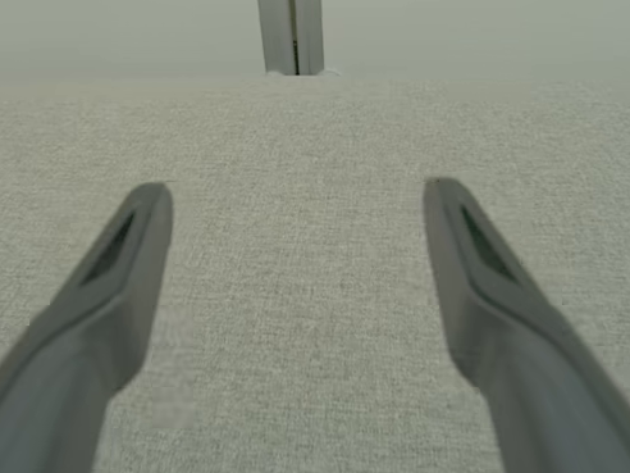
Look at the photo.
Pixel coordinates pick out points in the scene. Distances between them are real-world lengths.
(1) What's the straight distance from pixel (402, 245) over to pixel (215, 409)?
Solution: 0.109 meters.
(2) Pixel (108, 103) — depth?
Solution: 0.424 meters.
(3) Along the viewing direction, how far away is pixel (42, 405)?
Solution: 0.071 meters.
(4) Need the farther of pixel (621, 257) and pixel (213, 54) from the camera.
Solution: Pixel (213, 54).
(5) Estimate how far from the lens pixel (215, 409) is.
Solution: 0.227 meters.
